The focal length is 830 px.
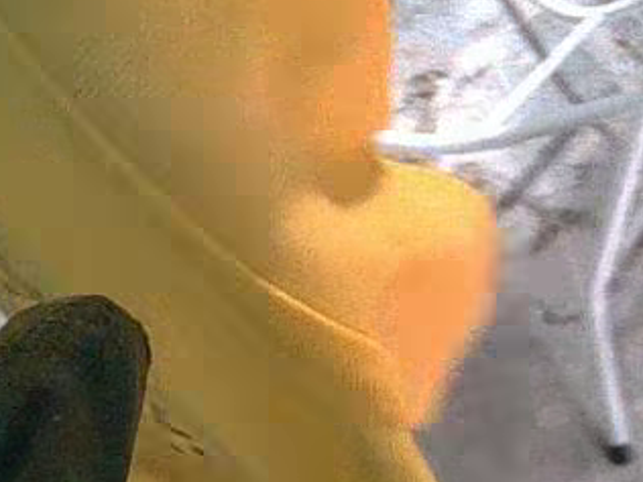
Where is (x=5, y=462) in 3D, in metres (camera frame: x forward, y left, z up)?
(0.067, 0.025, -0.018)

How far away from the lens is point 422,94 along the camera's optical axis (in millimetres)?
1127

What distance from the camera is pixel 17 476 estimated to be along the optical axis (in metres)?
0.067

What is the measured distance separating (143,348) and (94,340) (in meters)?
0.017

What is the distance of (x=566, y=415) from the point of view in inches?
38.60

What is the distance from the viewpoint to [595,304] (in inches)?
36.57

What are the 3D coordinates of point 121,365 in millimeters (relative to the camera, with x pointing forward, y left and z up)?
(95, 23, -14)

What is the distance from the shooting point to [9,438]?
0.227ft

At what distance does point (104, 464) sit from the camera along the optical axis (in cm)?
8.9

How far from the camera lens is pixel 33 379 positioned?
7.6 centimetres

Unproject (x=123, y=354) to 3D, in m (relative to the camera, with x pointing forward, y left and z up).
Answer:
(0.096, 0.023, -0.013)

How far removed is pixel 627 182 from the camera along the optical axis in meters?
0.819

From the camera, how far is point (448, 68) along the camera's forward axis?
1161mm
